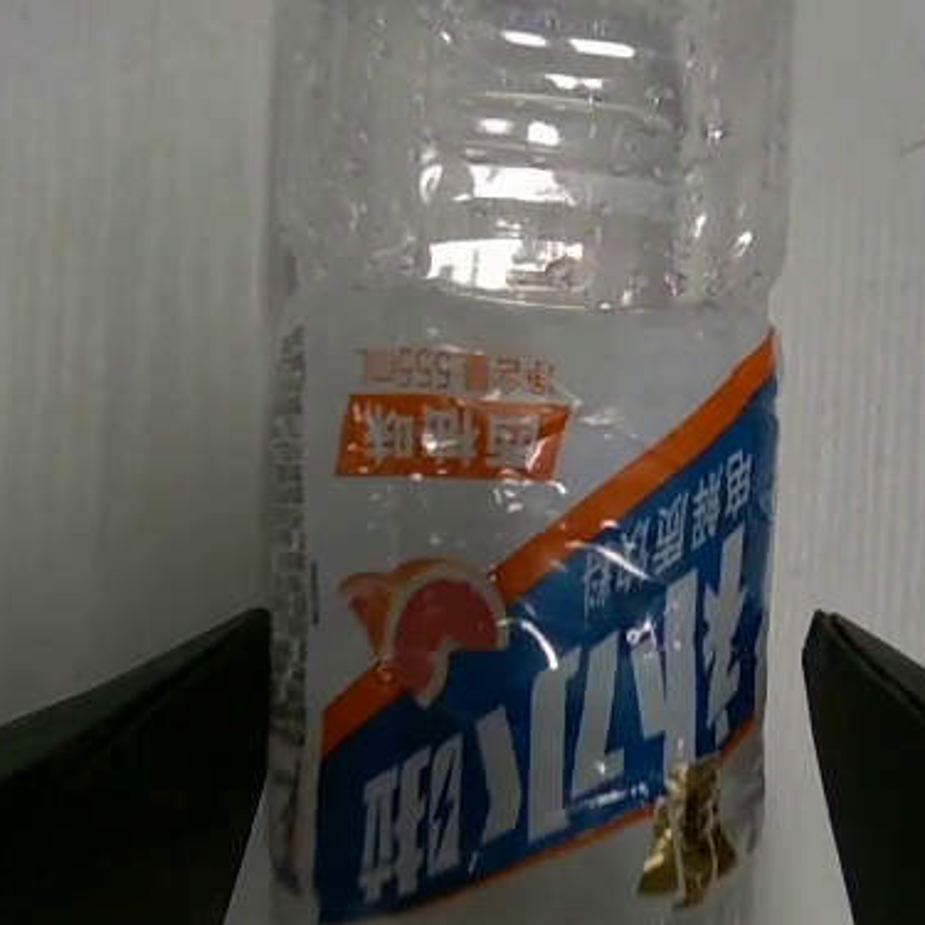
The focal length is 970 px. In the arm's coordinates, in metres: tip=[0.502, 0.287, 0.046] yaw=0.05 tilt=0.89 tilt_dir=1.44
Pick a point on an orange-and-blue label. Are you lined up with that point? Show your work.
Orange-and-blue label: at (526, 711)
Spot straight below the gripper: (544, 635)
Offset right in the image ≈ -0.010 m
Offset up in the image ≈ -0.002 m
Image right, in the arm's axes = (cos(yaw), sin(yaw)) = (cos(0.05), sin(0.05)) = (0.999, 0.050)
Image up, in the arm's axes = (-sin(yaw), cos(yaw)) = (-0.050, 0.999)
Move = offset right × image right + offset up × image up = -0.010 × (0.999, 0.050) + (-0.002) × (-0.050, 0.999) = (-0.010, -0.002) m
New position = tip + move = (0.502, 0.287) + (-0.010, -0.002) = (0.492, 0.285) m
Distance to move = √((-0.010)² + (-0.002)²) = 0.010 m
Lined up (within 0.02 m)? 0.010 < 0.02, so yes
